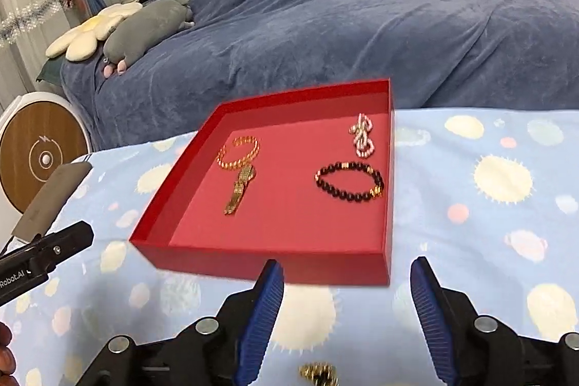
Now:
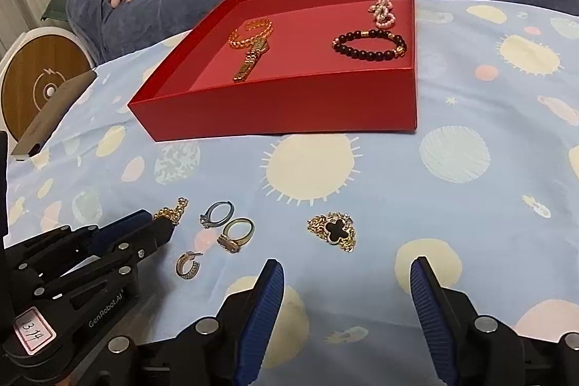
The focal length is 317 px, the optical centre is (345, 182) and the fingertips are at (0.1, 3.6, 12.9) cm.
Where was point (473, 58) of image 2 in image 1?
[447, 193]
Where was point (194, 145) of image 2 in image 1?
[194, 282]
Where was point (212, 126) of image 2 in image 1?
[208, 271]
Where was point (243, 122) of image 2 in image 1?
[236, 273]
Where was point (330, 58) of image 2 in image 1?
[313, 194]
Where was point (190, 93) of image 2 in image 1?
[186, 249]
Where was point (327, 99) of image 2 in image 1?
[309, 267]
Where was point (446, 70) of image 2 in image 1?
[421, 210]
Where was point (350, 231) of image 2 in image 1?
[333, 378]
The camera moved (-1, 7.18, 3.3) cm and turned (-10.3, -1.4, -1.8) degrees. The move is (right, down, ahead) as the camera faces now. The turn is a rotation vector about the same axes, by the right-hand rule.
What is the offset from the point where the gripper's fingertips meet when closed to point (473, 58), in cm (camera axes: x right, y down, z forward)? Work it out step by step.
Match in image 1: (447, 193)
Lens distortion: too large to triangulate
Estimated depth ≈ 25.2 cm
Right of the camera ≈ 11.5 cm
Down from the camera ≈ -11.1 cm
From the fingertips = (right, down, depth) − fingertips = (11.5, -11.1, 25.2) − (0.1, 3.6, 12.9) = (11.4, -14.7, 12.3) cm
If I closed now, would that point be between the fingertips? no
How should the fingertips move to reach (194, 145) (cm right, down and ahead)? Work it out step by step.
Match in image 1: (194, 282)
Lens distortion: too large to triangulate
Estimated depth ≈ 24.4 cm
Right of the camera ≈ -12.7 cm
Down from the camera ≈ -3.1 cm
From the fingertips = (right, down, depth) − fingertips = (-12.7, -3.1, 24.4) − (0.1, 3.6, 12.9) = (-12.8, -6.7, 11.5) cm
If I closed now, would that point be between the fingertips? no
